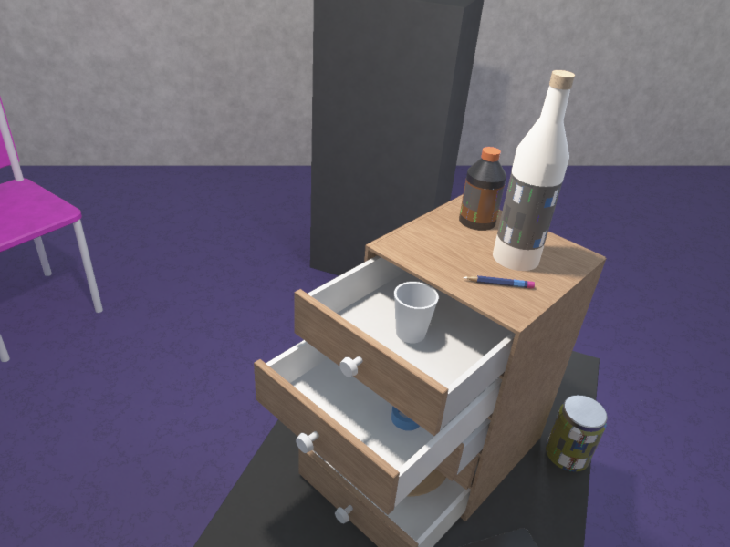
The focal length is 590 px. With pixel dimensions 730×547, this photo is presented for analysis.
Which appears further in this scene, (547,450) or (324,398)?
(547,450)

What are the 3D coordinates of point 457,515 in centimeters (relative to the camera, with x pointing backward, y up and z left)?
(-106.4, -43.8, -16.8)

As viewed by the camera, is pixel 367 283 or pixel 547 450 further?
pixel 547 450

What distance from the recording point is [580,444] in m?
1.133

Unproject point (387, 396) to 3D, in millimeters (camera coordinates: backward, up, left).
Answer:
(-809, -169, -31)

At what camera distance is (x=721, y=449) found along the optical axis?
6.675 feet

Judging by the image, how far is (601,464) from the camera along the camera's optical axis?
1951mm

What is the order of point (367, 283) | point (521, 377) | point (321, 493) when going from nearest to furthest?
1. point (521, 377)
2. point (367, 283)
3. point (321, 493)

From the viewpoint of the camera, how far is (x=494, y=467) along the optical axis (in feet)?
3.473

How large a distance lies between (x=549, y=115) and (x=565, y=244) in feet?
0.904

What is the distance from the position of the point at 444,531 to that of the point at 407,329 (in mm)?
409

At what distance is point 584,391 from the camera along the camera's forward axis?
54.06 inches

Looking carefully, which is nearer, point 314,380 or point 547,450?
point 314,380

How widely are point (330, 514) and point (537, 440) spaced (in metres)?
0.469

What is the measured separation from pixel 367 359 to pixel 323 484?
38.9cm

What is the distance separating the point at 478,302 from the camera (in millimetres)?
865

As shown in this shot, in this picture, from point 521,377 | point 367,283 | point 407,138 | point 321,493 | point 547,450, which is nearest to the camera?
point 521,377

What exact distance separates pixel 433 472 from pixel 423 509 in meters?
0.078

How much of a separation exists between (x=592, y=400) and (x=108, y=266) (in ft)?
7.284

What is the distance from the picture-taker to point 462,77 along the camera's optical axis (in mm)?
2198

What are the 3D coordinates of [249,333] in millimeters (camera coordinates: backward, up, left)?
(-2362, -240, 463)

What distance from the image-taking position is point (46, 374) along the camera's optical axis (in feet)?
6.935

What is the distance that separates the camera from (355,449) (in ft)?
2.511
